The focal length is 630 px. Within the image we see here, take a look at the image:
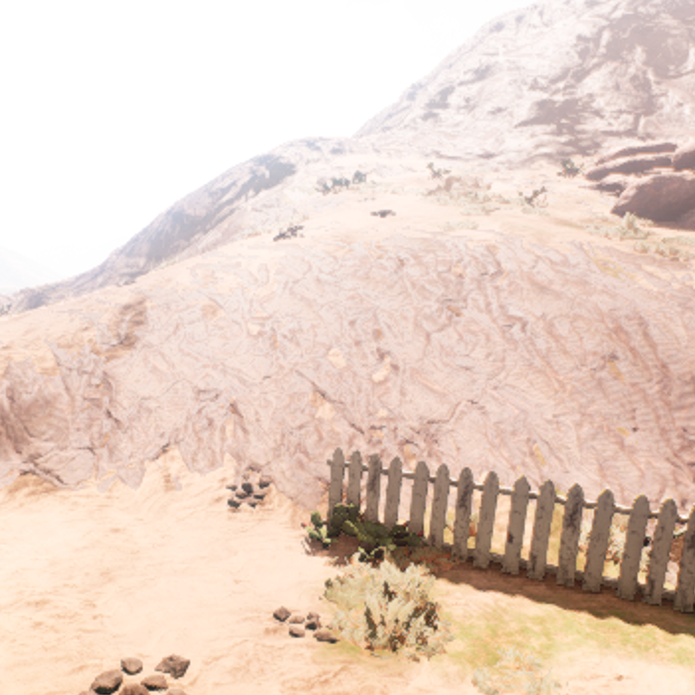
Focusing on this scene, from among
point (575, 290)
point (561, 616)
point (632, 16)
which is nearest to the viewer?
point (561, 616)

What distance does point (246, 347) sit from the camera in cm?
1048

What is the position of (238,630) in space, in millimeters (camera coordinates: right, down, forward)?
(-856, 2226, 4659)

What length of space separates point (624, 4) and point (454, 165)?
624 inches

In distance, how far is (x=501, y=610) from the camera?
5616 millimetres

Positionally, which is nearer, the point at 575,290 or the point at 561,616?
the point at 561,616

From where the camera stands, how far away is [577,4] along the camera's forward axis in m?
38.5

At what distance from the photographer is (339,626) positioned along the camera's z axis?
16.0 ft

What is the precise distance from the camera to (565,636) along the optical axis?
5.27 meters

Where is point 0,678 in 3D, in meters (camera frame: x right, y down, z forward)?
(-2.25, 2.14, 3.61)

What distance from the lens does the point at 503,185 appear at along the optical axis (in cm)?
2364

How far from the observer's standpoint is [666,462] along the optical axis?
913cm

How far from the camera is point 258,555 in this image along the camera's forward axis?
631 cm

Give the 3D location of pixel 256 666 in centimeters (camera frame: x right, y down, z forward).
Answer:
(-65, 227, 420)

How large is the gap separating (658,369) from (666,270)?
131 inches

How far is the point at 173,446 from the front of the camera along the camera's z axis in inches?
332

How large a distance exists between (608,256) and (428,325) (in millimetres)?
4656

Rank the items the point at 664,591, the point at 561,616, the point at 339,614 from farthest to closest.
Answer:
the point at 664,591 → the point at 561,616 → the point at 339,614

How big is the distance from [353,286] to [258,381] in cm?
326

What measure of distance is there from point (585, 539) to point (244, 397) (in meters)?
4.89

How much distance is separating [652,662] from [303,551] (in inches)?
130

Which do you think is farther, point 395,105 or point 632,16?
point 395,105

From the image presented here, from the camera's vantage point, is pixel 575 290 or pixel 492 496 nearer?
pixel 492 496
